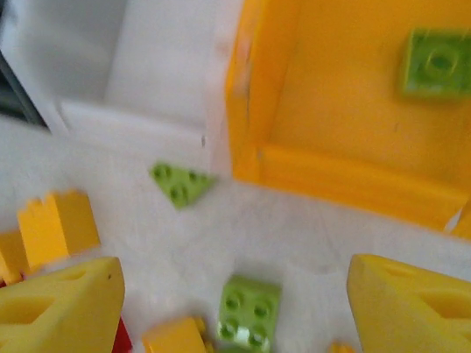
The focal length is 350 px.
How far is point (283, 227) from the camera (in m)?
0.207
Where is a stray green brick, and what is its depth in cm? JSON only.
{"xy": [249, 308], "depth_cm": 19.0}
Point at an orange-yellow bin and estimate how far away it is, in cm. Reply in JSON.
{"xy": [323, 127], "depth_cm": 19.9}
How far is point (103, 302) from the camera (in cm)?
8.1
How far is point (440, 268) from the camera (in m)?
0.183
